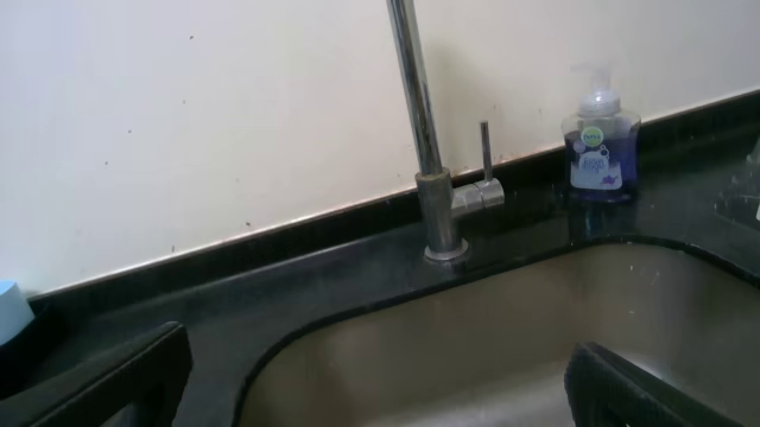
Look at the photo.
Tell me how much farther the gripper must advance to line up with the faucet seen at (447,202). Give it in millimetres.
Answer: The faucet seen at (447,202): 310 mm.
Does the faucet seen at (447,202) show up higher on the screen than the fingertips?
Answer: Yes.
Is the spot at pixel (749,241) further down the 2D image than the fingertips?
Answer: No.
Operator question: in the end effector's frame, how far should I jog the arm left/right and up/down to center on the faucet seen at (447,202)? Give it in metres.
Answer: It's 0.07 m to the right and 0.11 m down in the gripper's frame.
